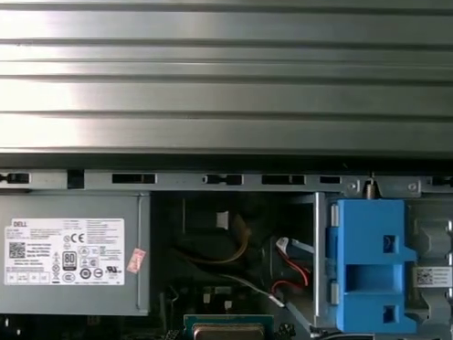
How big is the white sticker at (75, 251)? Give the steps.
Real span ≈ 7.7 cm
Edge pixels: (5, 251), (123, 251)
Apparent span = 123 - 5 = 118 px
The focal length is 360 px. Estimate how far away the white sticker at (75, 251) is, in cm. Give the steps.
Distance from the camera = focal length · real span / apparent span = 360 · 7.7 / 118 = 23.5 cm
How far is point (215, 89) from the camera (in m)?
0.393
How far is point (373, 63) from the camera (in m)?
0.394
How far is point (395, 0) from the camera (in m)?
0.396
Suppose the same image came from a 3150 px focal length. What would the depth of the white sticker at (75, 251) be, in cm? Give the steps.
Distance from the camera = focal length · real span / apparent span = 3150 · 7.7 / 118 = 205.6 cm
